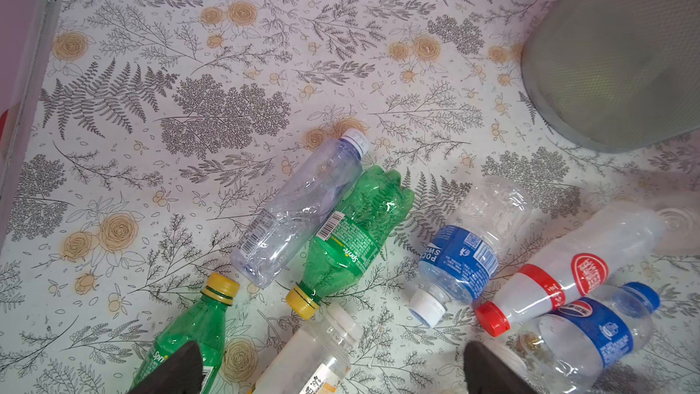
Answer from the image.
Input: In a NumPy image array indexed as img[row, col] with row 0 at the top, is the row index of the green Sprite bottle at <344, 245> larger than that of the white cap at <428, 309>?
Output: no
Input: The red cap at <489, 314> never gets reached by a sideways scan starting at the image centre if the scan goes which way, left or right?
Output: left
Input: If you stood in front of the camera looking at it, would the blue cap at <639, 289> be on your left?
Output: yes
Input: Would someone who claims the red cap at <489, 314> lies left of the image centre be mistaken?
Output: yes
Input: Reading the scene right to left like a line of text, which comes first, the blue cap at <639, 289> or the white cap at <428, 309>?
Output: the blue cap
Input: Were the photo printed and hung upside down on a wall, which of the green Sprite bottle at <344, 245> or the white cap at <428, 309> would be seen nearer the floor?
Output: the green Sprite bottle
